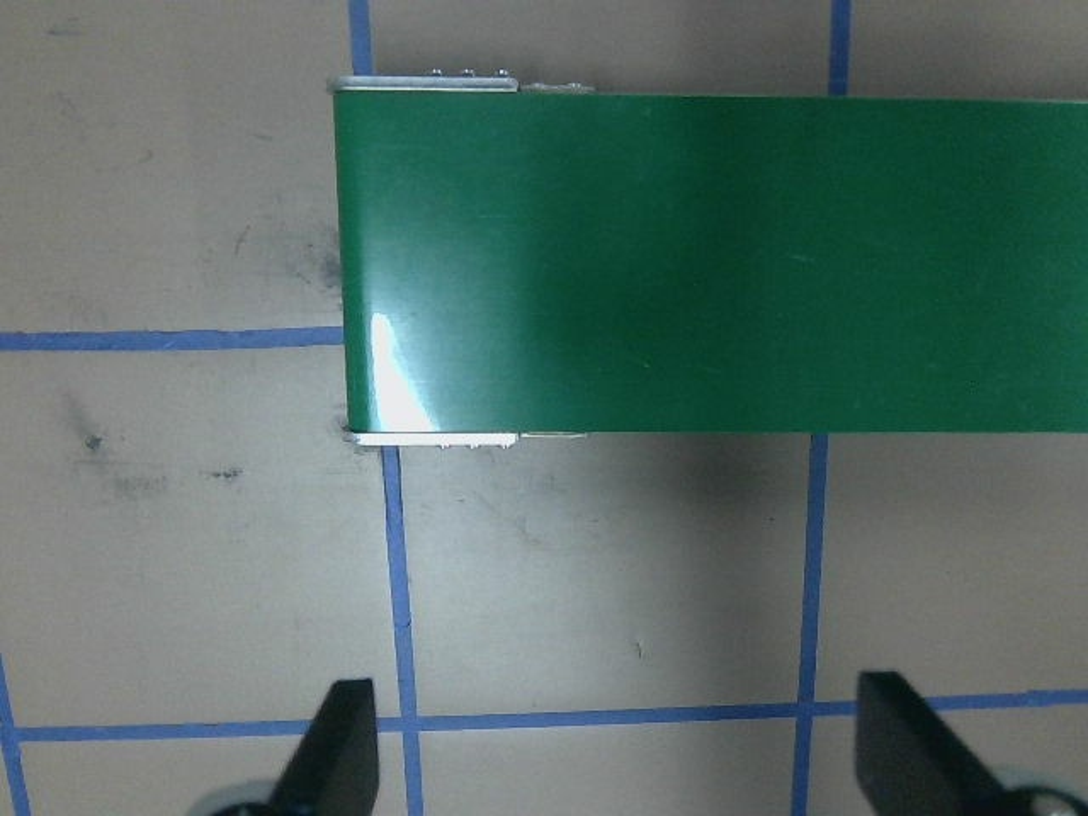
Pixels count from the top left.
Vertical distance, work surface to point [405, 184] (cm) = 6.7
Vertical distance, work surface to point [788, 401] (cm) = 7.0
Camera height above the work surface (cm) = 42.5
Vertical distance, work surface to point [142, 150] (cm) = 0.0
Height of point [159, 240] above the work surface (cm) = 0.0
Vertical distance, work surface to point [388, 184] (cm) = 6.7
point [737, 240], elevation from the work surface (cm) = 6.7
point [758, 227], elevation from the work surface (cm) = 6.7
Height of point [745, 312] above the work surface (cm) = 6.8
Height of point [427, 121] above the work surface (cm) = 6.8
